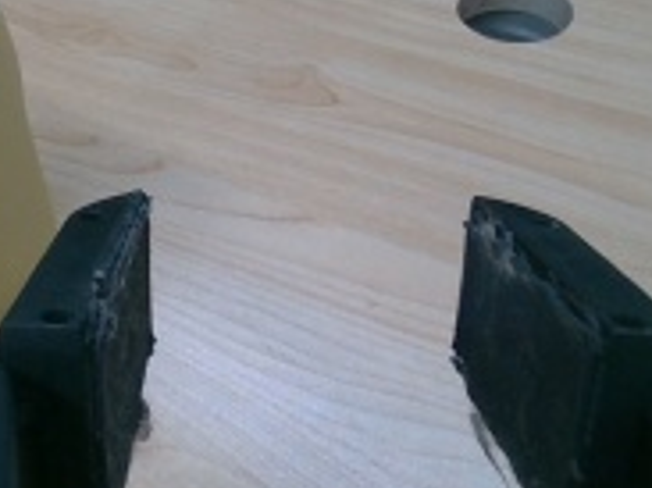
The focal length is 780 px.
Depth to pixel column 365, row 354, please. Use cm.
24 centimeters.
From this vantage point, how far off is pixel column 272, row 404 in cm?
23 centimeters.
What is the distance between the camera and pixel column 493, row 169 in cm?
29 centimeters.
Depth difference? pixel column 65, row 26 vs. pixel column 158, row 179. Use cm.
7 centimeters.
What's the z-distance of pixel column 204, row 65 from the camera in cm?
34 centimeters.
